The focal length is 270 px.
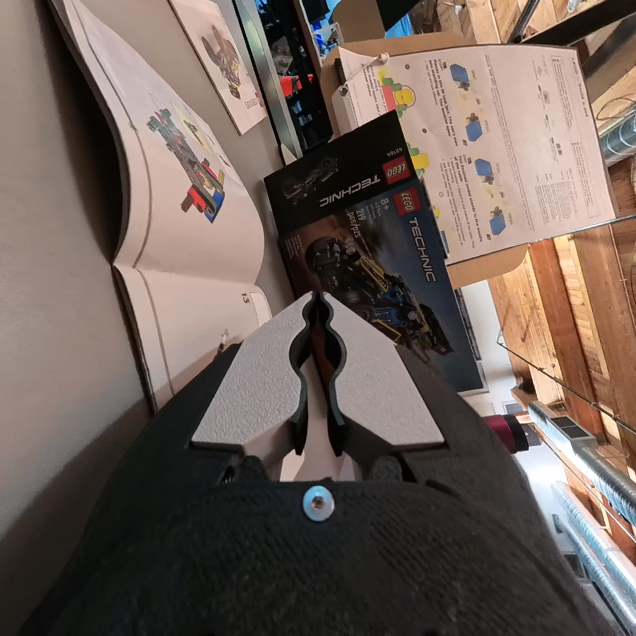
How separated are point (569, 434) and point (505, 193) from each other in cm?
560.0

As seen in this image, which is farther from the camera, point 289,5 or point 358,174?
point 289,5

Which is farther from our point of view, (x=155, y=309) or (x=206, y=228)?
(x=206, y=228)

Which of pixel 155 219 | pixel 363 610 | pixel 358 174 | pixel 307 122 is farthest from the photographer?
pixel 307 122

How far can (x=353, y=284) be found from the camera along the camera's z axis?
0.828 feet

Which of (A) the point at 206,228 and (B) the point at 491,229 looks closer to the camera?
(A) the point at 206,228

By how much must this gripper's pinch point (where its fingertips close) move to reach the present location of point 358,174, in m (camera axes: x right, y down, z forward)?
(0.038, -0.118, 0.093)

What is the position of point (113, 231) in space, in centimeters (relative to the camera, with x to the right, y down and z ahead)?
(-8.2, -3.5, 10.7)

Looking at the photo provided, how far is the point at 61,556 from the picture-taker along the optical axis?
0.07 m

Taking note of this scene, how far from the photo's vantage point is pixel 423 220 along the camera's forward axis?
0.761 ft

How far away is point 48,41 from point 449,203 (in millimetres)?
383

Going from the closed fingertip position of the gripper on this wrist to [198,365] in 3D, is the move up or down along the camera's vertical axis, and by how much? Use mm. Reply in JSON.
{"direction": "down", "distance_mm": 37}

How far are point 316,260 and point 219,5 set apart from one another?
0.33 m

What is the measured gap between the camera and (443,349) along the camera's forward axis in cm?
23.6

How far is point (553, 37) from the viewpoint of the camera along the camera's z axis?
23.44 inches

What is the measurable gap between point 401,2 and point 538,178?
1.72 m

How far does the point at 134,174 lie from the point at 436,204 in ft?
1.17

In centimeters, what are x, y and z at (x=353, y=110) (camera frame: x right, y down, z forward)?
(4.3, -24.6, 31.7)

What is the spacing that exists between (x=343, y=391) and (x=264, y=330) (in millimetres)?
41

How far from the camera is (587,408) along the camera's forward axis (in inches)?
173.94

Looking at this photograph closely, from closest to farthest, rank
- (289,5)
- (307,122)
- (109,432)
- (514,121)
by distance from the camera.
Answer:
(109,432)
(514,121)
(289,5)
(307,122)

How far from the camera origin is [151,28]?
0.565 ft

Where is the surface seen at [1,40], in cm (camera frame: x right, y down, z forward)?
(-10.5, -9.2, 8.9)

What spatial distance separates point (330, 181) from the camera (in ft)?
0.83

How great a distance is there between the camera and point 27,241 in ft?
0.26

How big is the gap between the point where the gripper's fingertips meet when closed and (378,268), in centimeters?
11.2

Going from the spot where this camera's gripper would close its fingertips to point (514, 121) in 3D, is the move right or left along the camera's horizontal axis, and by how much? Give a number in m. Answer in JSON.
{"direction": "right", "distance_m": 0.285}
